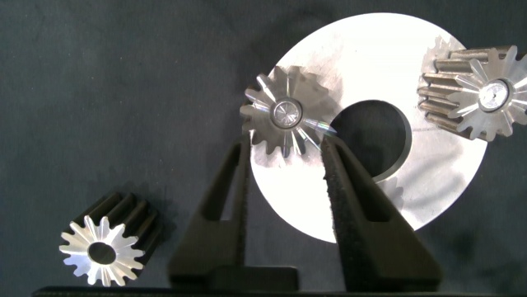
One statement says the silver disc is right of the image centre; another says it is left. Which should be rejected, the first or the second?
the second

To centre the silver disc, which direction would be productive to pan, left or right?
right

